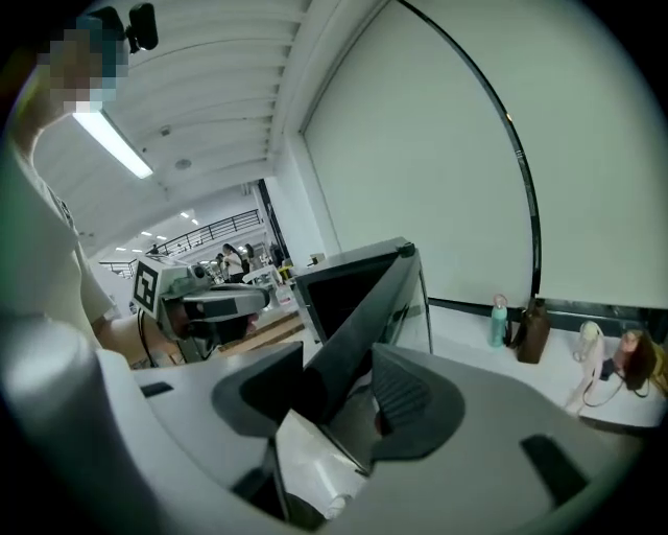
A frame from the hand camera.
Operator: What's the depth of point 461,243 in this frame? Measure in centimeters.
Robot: Approximately 76.2 centimeters.
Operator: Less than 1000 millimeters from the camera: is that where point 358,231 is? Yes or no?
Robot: No.
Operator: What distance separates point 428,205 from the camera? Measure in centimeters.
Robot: Approximately 85.1 centimeters.
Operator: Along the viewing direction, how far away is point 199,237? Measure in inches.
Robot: Approximately 228.7 inches.
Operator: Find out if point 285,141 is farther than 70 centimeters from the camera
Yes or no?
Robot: Yes.
